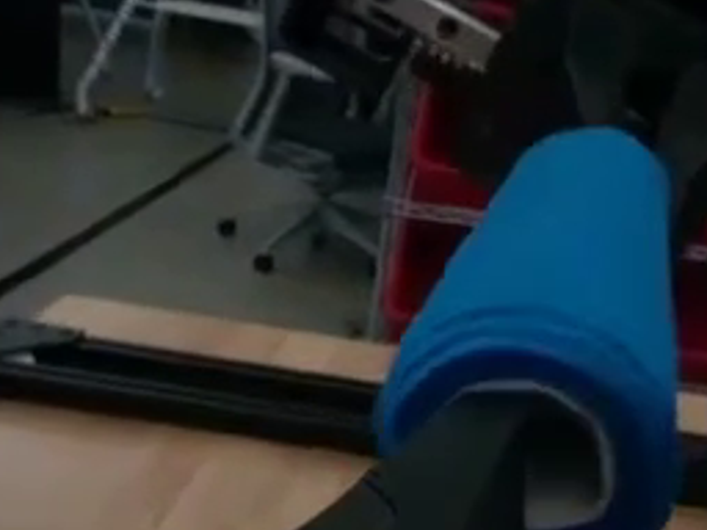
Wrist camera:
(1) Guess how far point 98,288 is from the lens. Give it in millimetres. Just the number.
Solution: 2777
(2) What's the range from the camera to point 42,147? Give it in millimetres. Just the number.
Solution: 4059
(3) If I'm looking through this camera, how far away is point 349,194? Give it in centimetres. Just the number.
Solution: 316.4
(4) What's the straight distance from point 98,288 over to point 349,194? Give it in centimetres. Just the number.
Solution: 86.8
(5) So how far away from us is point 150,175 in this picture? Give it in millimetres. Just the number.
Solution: 3879
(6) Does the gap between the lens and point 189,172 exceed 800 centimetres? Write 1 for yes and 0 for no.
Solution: 0
